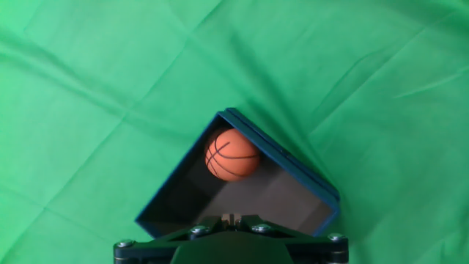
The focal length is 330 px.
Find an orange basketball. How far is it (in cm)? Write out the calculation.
Position in the image: (231, 155)
Edges: (213, 141), (249, 174)
Span in pixels = √((249 − 213)² + (174 − 141)²) = 49 px
True span ≈ 5.1 cm
Distance = focal length × true span / span in pixels = 330 × 5.1 / 49 = 34.3 cm
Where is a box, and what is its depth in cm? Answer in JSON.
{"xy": [283, 193], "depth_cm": 38.4}
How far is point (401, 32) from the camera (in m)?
0.35
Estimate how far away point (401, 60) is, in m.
0.35
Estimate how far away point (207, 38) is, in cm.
38.8
